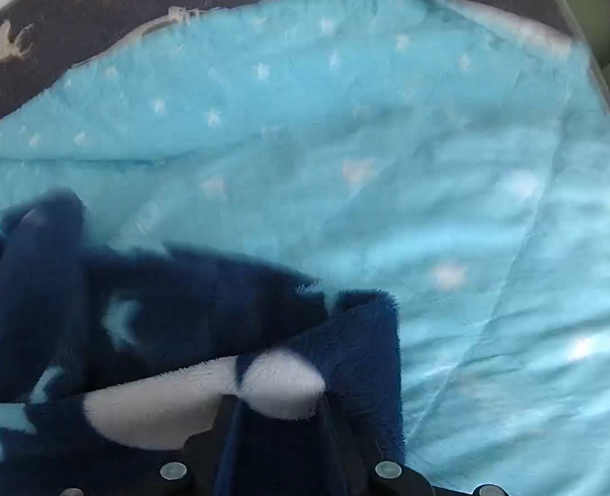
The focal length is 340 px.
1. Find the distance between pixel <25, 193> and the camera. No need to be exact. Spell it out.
three hundred eighty-four millimetres
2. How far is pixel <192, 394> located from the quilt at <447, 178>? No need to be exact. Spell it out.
one hundred seventy-five millimetres
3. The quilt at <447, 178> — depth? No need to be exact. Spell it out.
one hundred eighty-nine millimetres
